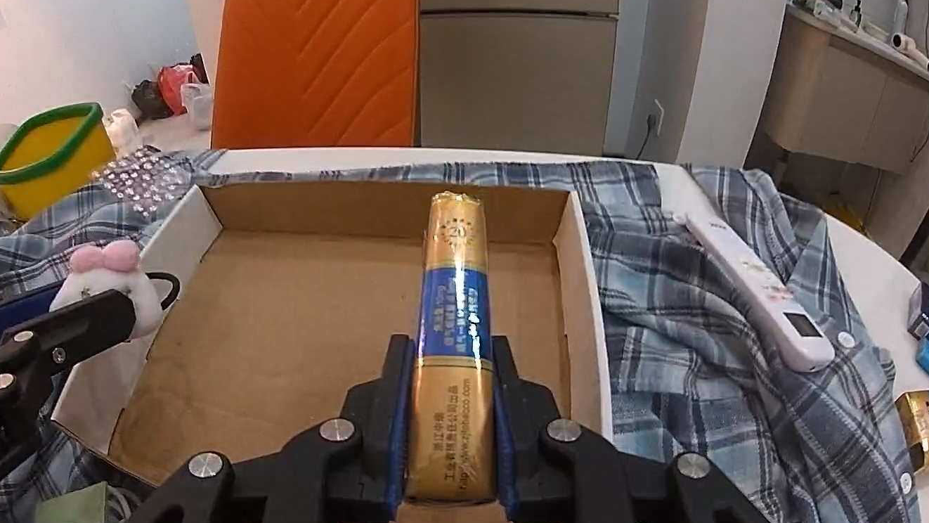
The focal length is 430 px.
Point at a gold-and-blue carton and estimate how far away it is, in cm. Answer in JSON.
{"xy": [453, 371], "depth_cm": 9.4}
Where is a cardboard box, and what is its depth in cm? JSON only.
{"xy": [301, 276], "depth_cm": 24.5}
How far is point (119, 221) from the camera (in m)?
0.27
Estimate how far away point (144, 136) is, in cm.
221.4
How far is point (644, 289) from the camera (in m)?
0.22
